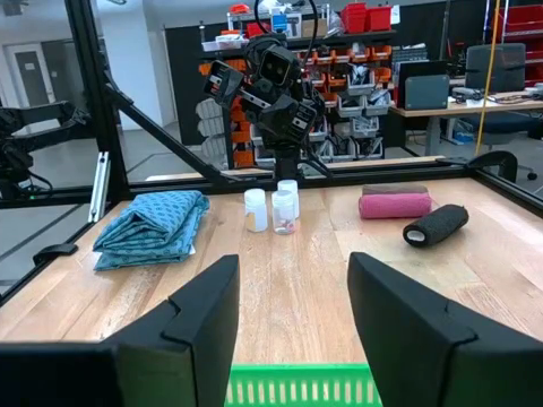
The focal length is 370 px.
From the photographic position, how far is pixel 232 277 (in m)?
0.09

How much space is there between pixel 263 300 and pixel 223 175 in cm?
39.8

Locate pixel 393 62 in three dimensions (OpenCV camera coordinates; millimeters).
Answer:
(737, -857, 2247)

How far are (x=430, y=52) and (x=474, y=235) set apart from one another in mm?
5089

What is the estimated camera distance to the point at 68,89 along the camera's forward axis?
4.61m

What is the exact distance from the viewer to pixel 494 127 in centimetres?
295.7

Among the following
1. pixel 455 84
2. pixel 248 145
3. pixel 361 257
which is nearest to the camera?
pixel 361 257

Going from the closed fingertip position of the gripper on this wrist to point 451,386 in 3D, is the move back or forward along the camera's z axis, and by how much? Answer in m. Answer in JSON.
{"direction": "back", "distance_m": 0.050}

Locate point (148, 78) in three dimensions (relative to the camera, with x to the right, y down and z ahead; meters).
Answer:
(-1.671, -1.698, 4.904)

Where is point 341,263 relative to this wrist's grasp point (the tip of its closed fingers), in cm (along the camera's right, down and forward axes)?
(8.0, 5.7, 35.3)

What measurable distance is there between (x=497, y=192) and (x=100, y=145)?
0.75 metres

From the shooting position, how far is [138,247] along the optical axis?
484 mm

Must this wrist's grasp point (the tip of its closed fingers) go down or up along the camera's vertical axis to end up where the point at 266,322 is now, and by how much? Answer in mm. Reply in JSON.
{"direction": "down", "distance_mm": 100}

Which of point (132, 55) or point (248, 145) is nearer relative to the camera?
point (248, 145)

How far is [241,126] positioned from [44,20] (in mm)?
3408

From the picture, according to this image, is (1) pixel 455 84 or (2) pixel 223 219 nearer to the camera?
(2) pixel 223 219

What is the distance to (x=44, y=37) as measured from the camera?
14.421 ft

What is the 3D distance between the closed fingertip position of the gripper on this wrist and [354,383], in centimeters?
16.9

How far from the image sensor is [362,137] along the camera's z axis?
2321mm

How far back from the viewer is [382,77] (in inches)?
87.23

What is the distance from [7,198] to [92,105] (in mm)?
300

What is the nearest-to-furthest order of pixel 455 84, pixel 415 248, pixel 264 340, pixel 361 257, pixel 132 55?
pixel 361 257 → pixel 264 340 → pixel 415 248 → pixel 455 84 → pixel 132 55

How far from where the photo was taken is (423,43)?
15.685ft

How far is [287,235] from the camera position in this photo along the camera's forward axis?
0.55 m

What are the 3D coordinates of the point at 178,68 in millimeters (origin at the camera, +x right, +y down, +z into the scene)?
(-1162, -1678, 4496)

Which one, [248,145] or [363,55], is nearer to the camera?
[363,55]

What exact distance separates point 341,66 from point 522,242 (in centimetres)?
195.0
